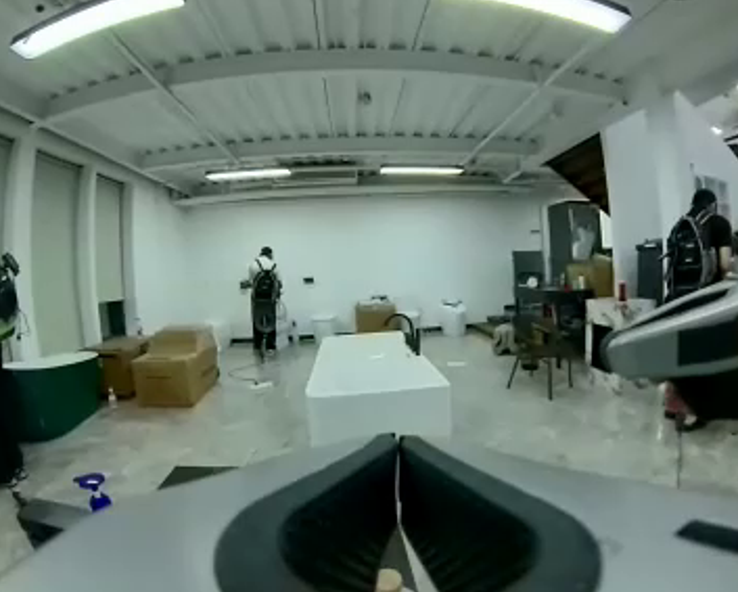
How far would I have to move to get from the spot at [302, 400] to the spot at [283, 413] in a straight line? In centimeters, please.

32

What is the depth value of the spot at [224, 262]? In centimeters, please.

541

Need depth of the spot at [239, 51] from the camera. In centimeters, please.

207

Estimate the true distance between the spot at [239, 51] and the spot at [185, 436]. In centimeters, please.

312

